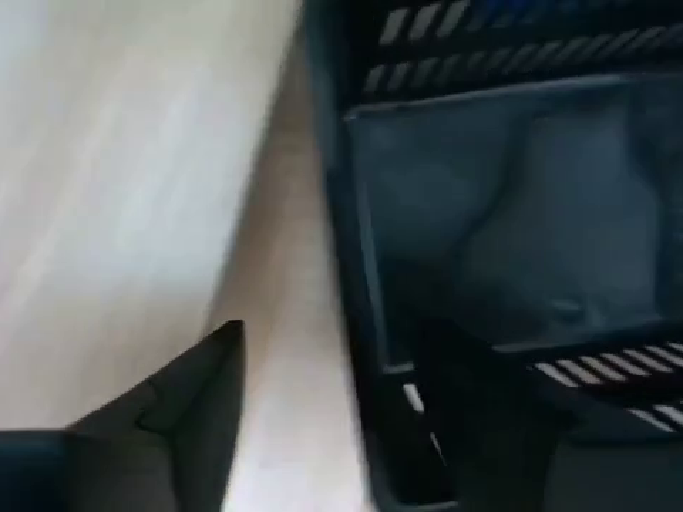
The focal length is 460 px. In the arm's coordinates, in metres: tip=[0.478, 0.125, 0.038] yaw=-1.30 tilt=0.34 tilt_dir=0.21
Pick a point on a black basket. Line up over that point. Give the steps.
Black basket: at (510, 214)
Where the gripper would land: (316, 320)
Error right in the image: about 0.054 m
Error up in the image: about 0.032 m
Image right, in the arm's axes = (cos(yaw), sin(yaw)) = (cos(-1.30), sin(-1.30)) = (0.267, -0.964)
Image up, in the arm's axes = (-sin(yaw), cos(yaw)) = (0.964, 0.267)
Move = error right * image right + error up * image up = 0.054 * (0.267, -0.964) + 0.032 * (0.964, 0.267) = (0.045, -0.044) m
New position = tip + move = (0.478, 0.125) + (0.045, -0.044) = (0.523, 0.081) m
Length of the move = sqrt(0.045^2 + (-0.044)^2) = 0.063 m
Lined up before the move (within 0.02 m)? 0.063 >= 0.02, so no
